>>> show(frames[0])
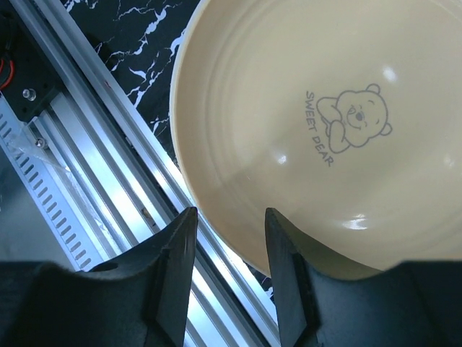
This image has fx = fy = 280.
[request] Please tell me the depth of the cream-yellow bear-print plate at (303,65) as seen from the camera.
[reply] 6.8 inches
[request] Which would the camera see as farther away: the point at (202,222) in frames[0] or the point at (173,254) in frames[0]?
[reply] the point at (202,222) in frames[0]
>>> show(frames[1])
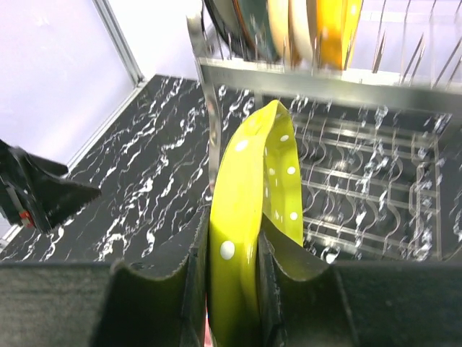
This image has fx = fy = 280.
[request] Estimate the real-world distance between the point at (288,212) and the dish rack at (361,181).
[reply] 18.1 inches
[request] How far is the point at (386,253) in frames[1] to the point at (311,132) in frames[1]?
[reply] 13.2 inches
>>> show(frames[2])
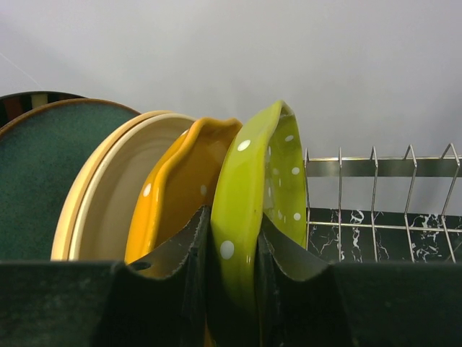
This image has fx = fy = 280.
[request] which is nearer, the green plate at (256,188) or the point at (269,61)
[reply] the green plate at (256,188)
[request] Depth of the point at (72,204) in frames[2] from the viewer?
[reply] 5.3 inches
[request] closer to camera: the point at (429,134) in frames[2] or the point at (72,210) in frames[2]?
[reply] the point at (72,210) in frames[2]
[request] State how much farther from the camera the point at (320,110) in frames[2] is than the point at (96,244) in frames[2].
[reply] 12.2 inches
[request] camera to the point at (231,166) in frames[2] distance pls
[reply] 4.8 inches
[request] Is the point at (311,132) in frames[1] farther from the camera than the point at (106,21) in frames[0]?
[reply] yes
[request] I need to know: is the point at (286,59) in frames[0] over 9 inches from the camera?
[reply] no
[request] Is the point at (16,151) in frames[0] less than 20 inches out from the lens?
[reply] yes
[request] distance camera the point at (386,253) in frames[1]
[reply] 20.5 inches
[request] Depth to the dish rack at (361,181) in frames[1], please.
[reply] 24.3 inches
